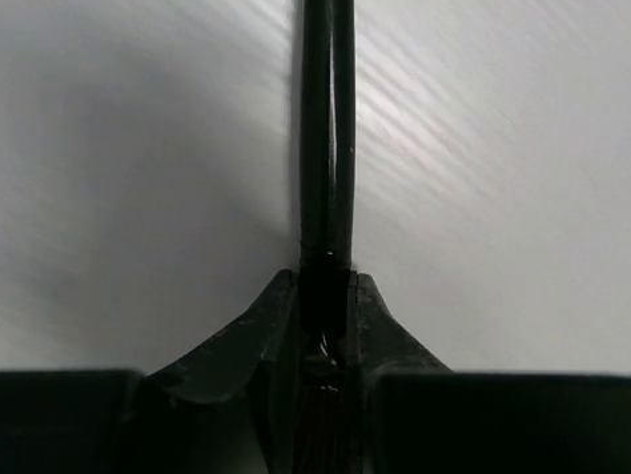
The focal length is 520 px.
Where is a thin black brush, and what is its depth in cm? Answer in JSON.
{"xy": [326, 91], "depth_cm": 12.8}
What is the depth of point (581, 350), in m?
0.182
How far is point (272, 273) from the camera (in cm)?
14.5
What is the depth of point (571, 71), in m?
0.150
